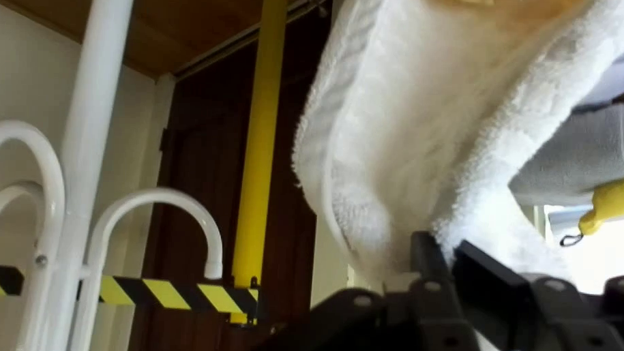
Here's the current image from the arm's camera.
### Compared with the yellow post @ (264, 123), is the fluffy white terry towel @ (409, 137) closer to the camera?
Yep.

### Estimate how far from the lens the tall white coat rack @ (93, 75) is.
54.1 cm.

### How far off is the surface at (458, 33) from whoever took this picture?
16.1 cm.

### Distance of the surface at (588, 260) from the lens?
79.1 cm.

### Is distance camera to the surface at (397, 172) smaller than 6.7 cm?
Nope.

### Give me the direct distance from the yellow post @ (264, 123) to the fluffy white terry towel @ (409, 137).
107.9 cm.

